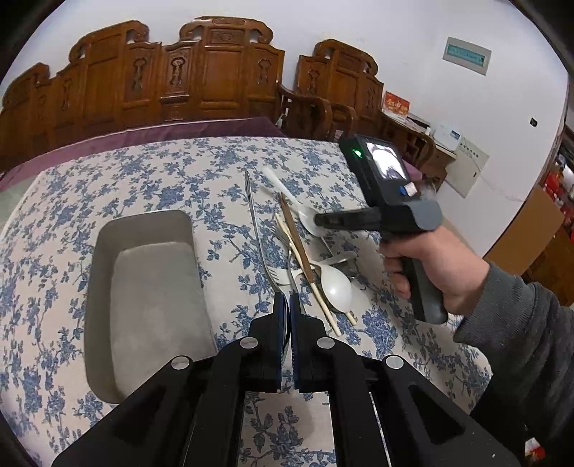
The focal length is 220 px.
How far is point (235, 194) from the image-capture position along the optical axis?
378mm

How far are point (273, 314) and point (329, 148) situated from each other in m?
0.675

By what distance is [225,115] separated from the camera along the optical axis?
1029 millimetres

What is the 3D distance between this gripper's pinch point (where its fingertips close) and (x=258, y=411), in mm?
126

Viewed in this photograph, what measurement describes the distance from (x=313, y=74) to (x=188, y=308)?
4.700 ft

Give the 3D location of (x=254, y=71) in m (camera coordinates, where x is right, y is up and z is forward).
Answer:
(-0.179, 0.965, 0.945)

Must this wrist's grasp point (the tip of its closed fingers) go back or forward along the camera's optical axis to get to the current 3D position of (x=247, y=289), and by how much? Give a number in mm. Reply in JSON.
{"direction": "forward", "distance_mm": 123}

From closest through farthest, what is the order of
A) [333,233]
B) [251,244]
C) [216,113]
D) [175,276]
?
[175,276]
[251,244]
[333,233]
[216,113]

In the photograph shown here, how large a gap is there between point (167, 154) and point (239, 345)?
51.9cm

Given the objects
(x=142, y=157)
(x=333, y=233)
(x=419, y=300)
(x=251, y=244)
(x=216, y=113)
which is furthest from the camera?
(x=216, y=113)

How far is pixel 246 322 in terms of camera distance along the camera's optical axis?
0.225 metres

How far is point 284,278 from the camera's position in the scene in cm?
27.4

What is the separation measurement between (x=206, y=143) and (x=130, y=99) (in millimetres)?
815

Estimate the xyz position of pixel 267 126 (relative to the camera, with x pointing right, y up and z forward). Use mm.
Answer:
(-96, 600, 1015)

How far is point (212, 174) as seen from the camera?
16.09 inches

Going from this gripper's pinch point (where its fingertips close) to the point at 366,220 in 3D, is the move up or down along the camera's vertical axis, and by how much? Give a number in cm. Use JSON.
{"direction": "up", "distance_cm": 5.8}

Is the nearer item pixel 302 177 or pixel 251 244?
pixel 251 244

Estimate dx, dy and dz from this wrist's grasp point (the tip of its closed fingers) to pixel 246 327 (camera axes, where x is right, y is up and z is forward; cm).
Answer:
(-4.3, -5.3, 9.0)

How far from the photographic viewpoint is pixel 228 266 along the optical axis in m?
0.271

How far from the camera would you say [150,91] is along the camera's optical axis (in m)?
0.780

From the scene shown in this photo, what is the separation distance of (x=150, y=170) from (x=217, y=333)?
0.375 metres

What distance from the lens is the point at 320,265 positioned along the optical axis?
0.902ft

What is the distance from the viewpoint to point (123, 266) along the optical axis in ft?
0.742

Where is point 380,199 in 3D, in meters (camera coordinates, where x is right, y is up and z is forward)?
(0.089, 0.043, 0.194)

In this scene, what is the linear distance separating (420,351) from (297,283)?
0.642 feet

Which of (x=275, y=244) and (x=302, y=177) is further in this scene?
(x=302, y=177)

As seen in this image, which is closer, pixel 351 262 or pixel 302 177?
pixel 351 262
